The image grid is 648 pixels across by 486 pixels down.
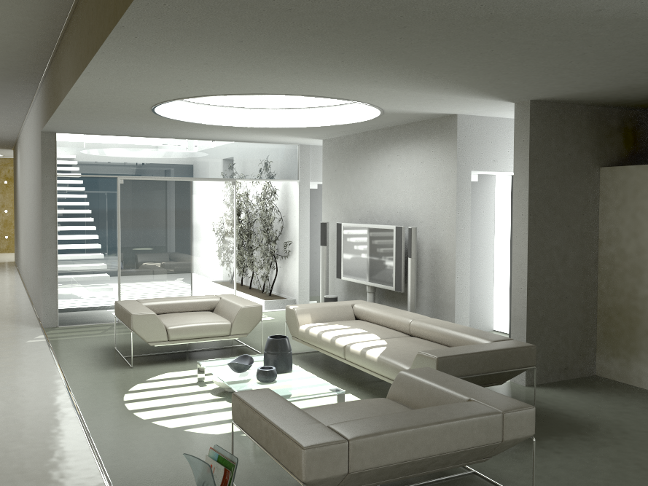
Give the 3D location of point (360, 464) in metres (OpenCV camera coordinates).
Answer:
(0.18, 1.08, 3.20)

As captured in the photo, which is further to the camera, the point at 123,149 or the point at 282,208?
the point at 282,208

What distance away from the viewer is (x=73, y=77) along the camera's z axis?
531 cm

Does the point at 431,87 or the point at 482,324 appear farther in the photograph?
the point at 482,324

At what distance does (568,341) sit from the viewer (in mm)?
6446

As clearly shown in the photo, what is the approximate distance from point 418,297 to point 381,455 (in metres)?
4.55

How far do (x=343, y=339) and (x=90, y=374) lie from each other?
2.58 meters

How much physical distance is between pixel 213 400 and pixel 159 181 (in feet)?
15.3

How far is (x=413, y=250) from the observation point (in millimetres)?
7212

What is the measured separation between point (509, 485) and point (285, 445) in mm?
1622

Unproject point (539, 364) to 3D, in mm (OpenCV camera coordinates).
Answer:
(2059, 1165, 6280)

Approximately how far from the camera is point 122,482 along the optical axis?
3.98m

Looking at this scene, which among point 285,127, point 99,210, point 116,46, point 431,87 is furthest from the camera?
point 99,210

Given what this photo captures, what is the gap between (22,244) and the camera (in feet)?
45.8

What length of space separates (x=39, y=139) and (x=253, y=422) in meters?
6.85

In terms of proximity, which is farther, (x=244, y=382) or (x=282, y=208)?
(x=282, y=208)

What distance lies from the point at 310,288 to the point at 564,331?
17.1 ft

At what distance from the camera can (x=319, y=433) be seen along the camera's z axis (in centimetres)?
323

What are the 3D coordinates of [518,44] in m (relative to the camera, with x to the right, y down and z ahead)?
(1.19, -1.22, 3.95)

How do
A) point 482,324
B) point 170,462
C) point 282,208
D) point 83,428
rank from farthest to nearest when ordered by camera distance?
point 282,208 > point 482,324 > point 83,428 > point 170,462

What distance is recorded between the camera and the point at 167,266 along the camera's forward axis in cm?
957

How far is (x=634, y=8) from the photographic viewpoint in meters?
3.24

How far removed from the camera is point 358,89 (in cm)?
549
